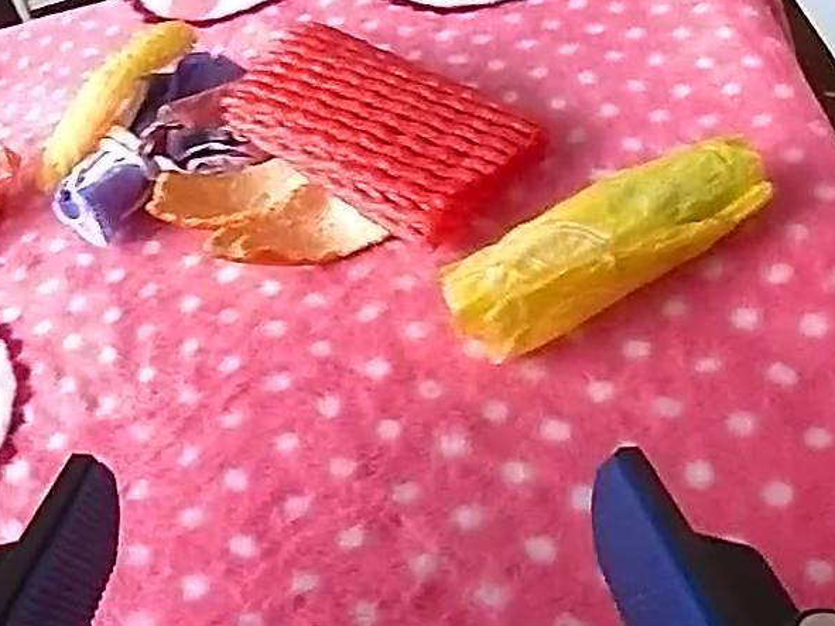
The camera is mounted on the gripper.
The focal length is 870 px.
Input: Should the camera pan right to bring the yellow wrapper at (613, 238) to the centre of the shot?
Output: yes
Input: If you covered the half of the photo that does show the yellow wrapper, which half would stay visible, right or left?
Output: left
